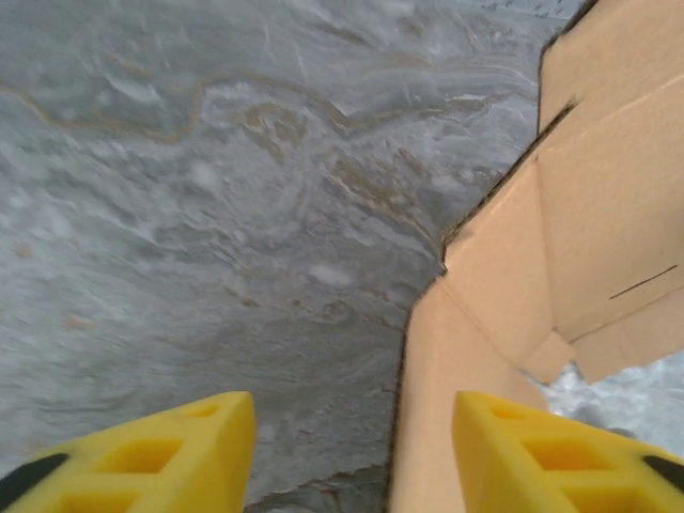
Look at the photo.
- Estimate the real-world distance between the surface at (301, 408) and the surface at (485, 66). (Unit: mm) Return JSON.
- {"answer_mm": 413}
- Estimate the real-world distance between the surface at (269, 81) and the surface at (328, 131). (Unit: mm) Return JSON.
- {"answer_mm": 59}
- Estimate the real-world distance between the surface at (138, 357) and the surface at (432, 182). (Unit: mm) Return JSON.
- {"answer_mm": 275}
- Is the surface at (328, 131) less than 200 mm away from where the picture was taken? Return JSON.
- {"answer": false}
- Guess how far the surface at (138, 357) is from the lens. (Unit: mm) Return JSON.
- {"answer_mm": 237}
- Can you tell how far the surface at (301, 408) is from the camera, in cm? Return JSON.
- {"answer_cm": 27.5}
